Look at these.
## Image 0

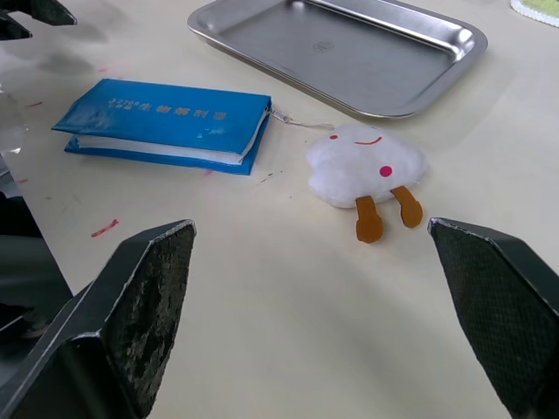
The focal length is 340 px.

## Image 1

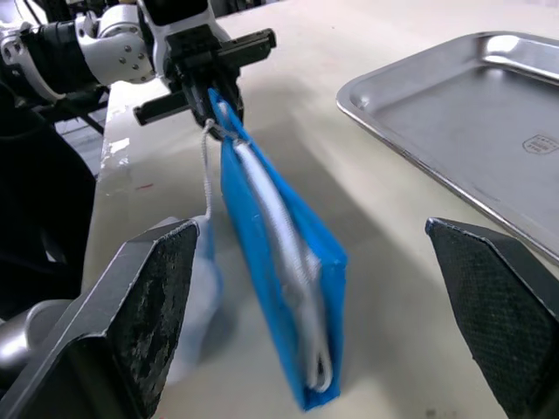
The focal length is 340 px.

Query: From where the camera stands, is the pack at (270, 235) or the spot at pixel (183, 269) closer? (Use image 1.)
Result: spot at pixel (183, 269)
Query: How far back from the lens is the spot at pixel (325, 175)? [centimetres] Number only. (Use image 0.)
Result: 24.9
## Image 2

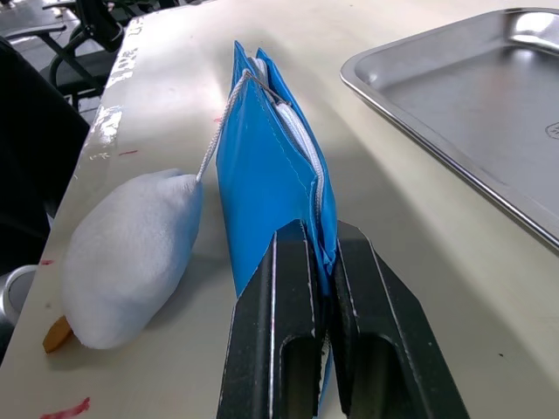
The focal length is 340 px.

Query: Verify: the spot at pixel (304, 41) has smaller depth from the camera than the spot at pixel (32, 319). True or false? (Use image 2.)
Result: false
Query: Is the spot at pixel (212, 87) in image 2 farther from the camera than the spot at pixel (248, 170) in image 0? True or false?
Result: true
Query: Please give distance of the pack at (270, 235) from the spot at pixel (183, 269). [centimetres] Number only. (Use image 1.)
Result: 4.1
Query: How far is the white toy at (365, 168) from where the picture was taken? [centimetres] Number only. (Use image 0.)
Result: 24.0
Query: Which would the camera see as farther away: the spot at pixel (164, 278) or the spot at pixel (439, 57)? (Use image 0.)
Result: spot at pixel (439, 57)
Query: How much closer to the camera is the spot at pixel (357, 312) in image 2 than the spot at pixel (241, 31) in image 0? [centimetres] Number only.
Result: 36.9
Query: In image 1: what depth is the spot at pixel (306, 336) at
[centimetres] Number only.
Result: 11.8
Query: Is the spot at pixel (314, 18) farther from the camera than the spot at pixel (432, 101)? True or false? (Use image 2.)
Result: true
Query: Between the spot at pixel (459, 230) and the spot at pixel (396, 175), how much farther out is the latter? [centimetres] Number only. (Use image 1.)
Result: 16.0
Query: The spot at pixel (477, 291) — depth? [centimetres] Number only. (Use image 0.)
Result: 7.8
